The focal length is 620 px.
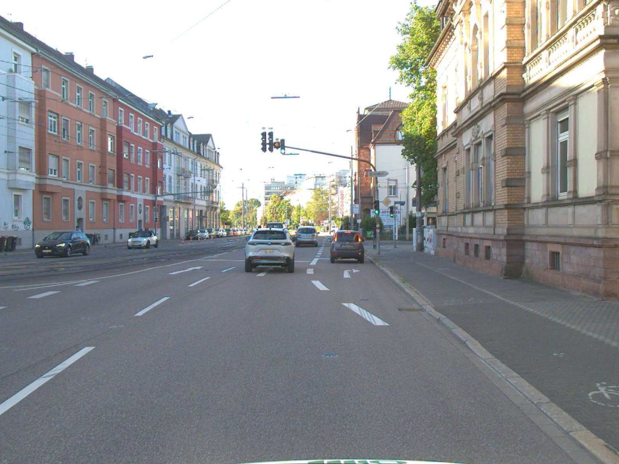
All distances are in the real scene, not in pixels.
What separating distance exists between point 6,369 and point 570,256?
12.2 meters

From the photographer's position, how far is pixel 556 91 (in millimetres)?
15265

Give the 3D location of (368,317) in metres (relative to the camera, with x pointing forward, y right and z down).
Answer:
(10.89, 1.03, 1.42)

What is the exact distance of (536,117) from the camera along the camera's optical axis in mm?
17311

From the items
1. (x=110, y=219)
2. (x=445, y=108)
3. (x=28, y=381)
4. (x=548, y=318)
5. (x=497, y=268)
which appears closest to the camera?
(x=28, y=381)

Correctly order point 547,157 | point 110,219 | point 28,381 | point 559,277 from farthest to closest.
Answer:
point 110,219 → point 547,157 → point 559,277 → point 28,381

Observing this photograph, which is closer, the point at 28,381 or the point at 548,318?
the point at 28,381

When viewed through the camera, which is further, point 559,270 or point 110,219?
point 110,219

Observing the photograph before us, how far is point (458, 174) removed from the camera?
25268 mm

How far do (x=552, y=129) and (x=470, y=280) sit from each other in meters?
4.35

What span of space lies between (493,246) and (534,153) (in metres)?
3.37

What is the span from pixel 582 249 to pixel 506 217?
4.42 meters

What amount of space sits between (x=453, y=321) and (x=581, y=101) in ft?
23.3

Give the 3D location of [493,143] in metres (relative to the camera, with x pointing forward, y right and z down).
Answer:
(20.59, 6.12, -2.80)

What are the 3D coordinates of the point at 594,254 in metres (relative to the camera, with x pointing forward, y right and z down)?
(13.15, 6.06, 0.45)

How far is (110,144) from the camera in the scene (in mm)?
65473

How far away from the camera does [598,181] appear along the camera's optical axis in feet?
43.4

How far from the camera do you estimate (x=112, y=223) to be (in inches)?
2640

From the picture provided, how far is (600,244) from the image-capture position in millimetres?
12907

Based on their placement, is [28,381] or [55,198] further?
[55,198]

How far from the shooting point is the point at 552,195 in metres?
16.1

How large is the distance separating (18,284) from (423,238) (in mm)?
27582

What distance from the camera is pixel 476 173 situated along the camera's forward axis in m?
22.4
